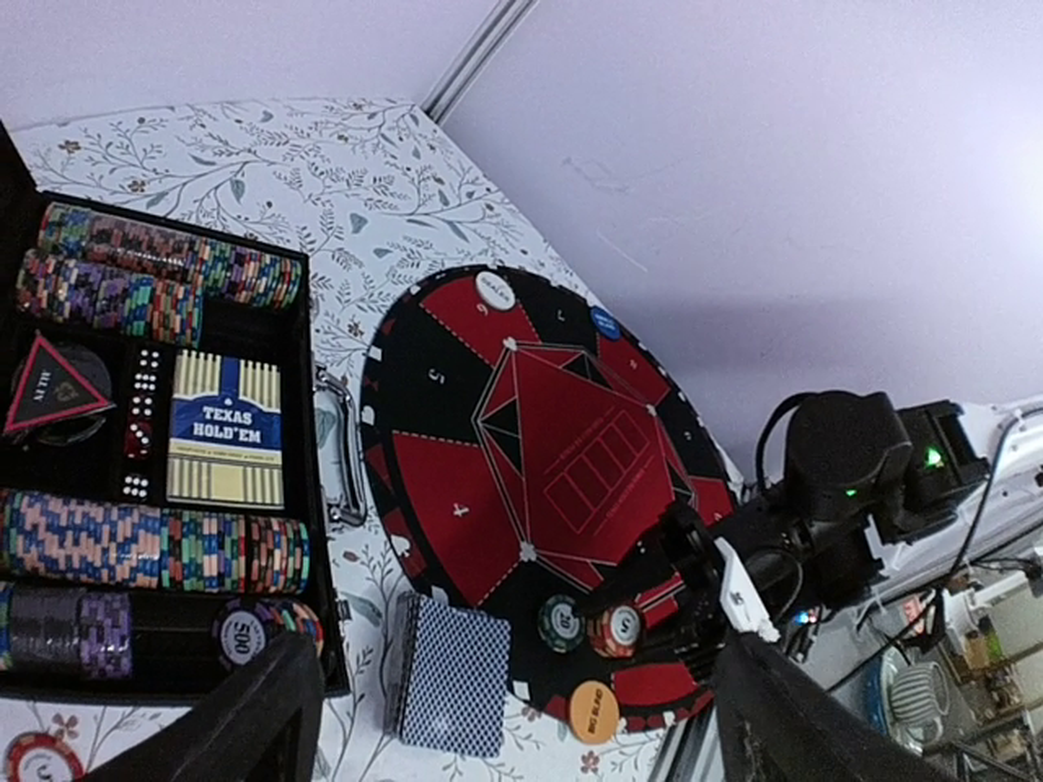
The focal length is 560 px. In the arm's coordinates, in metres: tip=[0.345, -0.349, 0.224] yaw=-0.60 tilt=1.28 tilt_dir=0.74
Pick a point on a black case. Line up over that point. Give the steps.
Black case: at (180, 668)
Where the gripper would land: (254, 725)
Error right in the image: about -0.043 m
Error up in the image: about 0.017 m
Image right, in the arm's axes = (cos(yaw), sin(yaw)) = (cos(-0.60), sin(-0.60)) = (0.825, -0.565)
Image up, in the arm's axes = (-sin(yaw), cos(yaw)) = (0.565, 0.825)
Move = error right * image right + error up * image up = -0.043 * (0.825, -0.565) + 0.017 * (0.565, 0.825) = (-0.026, 0.038) m
Target = tip + move = (0.345, -0.349) + (-0.026, 0.038) = (0.319, -0.311) m
Length of the move = sqrt((-0.026)^2 + 0.038^2) = 0.046 m
Lined up already (within 0.02 m)? 0.046 >= 0.02, so no
